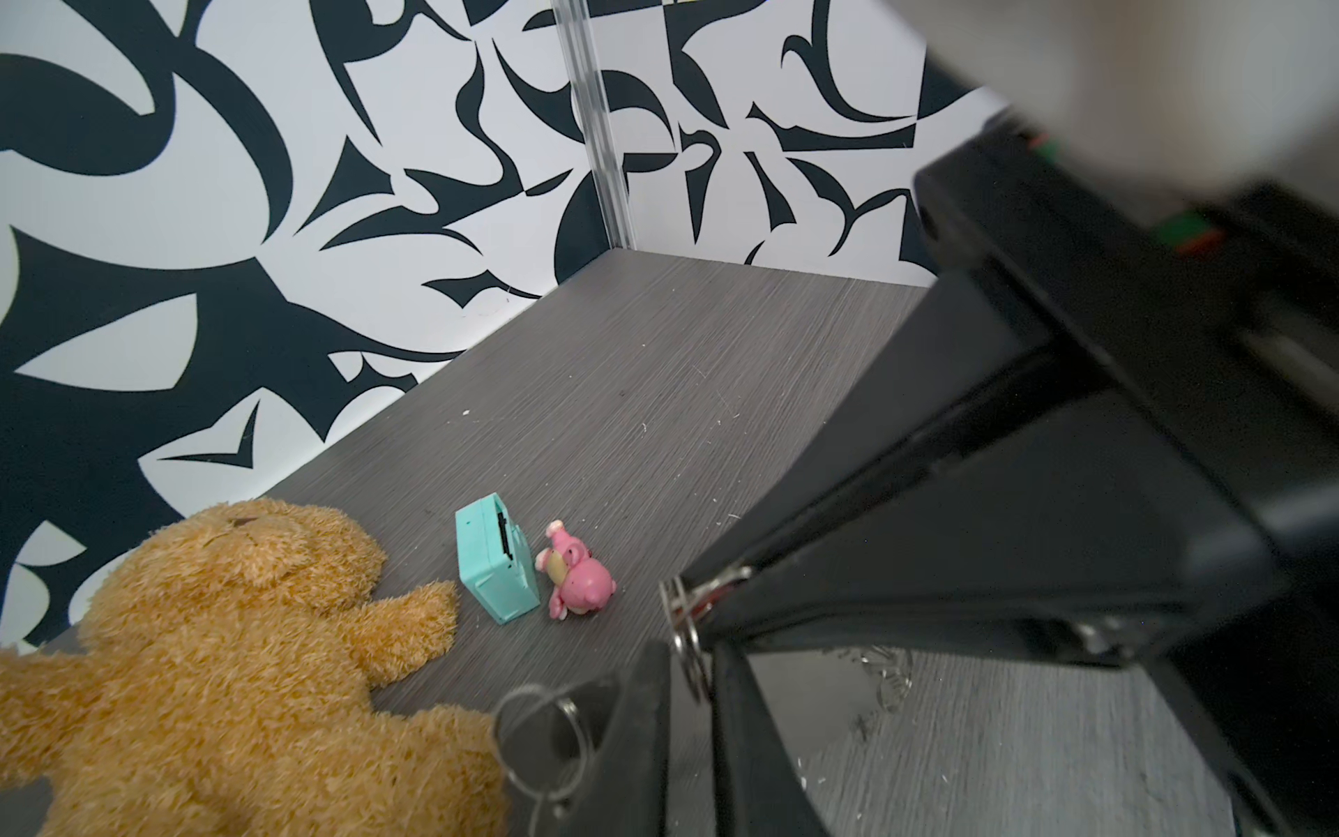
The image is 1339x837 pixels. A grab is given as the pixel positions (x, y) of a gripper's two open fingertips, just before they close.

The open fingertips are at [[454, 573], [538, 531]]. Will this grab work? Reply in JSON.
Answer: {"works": true}

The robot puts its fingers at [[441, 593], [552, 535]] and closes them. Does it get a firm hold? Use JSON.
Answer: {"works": true}

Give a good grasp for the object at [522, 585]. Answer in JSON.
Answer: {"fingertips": [[448, 585], [545, 536]]}

